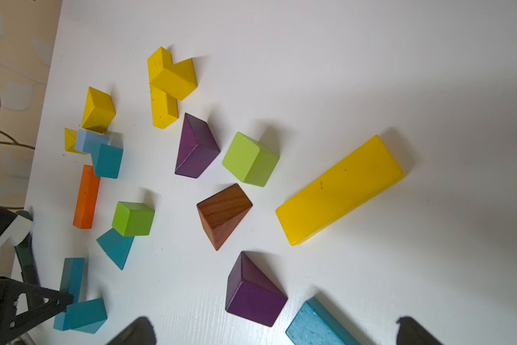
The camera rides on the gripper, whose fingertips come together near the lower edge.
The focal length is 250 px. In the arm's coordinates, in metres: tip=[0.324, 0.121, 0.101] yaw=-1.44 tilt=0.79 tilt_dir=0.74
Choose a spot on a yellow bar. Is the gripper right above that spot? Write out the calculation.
Yellow bar: at (366, 171)
Going straight down, the gripper lands at: (339, 288)
Gap right in the picture ≈ 0.026 m
Gap up in the picture ≈ 0.072 m
Picture right, in the arm's axes = (cos(yaw), sin(yaw)) = (cos(-1.44), sin(-1.44)) = (0.130, -0.991)
Picture up, in the arm's axes = (-sin(yaw), cos(yaw)) = (0.991, 0.130)
Move = gap right * picture right + gap up * picture up = 0.026 * (0.130, -0.991) + 0.072 * (0.991, 0.130) = (0.075, -0.016) m
Target = tip + move = (0.324, 0.121) + (0.075, -0.016) = (0.399, 0.105) m
Distance to move = sqrt(0.075^2 + (-0.016)^2) = 0.077 m
Lined up (within 0.02 m)? 0.077 >= 0.02, so no
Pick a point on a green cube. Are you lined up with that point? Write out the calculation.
Green cube: at (249, 161)
Going straight down, the gripper lands at: (339, 288)
Gap right in the picture ≈ -0.057 m
Gap up in the picture ≈ 0.087 m
Picture right, in the arm's axes = (cos(yaw), sin(yaw)) = (cos(-1.44), sin(-1.44)) = (0.130, -0.991)
Picture up, in the arm's axes = (-sin(yaw), cos(yaw)) = (0.991, 0.130)
Move = gap right * picture right + gap up * picture up = -0.057 * (0.130, -0.991) + 0.087 * (0.991, 0.130) = (0.079, 0.068) m
Target = tip + move = (0.324, 0.121) + (0.079, 0.068) = (0.403, 0.189) m
Distance to move = sqrt(0.079^2 + 0.068^2) = 0.104 m
Lined up (within 0.02 m)? 0.104 >= 0.02, so no
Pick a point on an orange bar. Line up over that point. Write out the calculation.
Orange bar: at (90, 181)
Going straight down, the gripper lands at: (339, 288)
Gap right in the picture ≈ -0.356 m
Gap up in the picture ≈ 0.106 m
Picture right, in the arm's axes = (cos(yaw), sin(yaw)) = (cos(-1.44), sin(-1.44)) = (0.130, -0.991)
Picture up, in the arm's axes = (-sin(yaw), cos(yaw)) = (0.991, 0.130)
Move = gap right * picture right + gap up * picture up = -0.356 * (0.130, -0.991) + 0.106 * (0.991, 0.130) = (0.059, 0.367) m
Target = tip + move = (0.324, 0.121) + (0.059, 0.367) = (0.383, 0.488) m
Distance to move = sqrt(0.059^2 + 0.367^2) = 0.372 m
Already lined up (within 0.02 m)? 0.372 >= 0.02, so no
